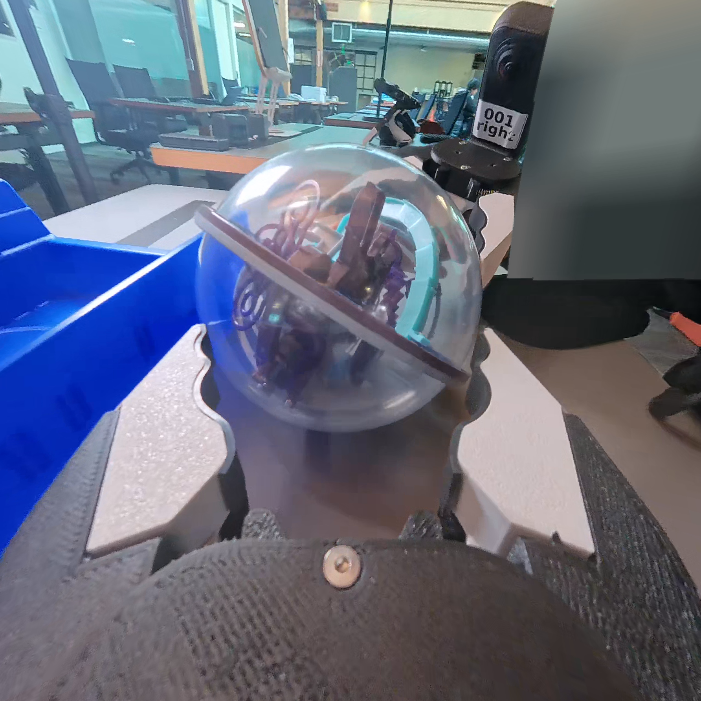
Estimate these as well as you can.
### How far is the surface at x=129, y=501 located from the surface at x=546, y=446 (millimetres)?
Straight line: 92 mm.

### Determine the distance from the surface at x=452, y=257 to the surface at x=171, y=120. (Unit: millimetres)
About 3870 mm, straight-line.

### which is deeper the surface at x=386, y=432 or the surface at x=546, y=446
I'd go with the surface at x=386, y=432.

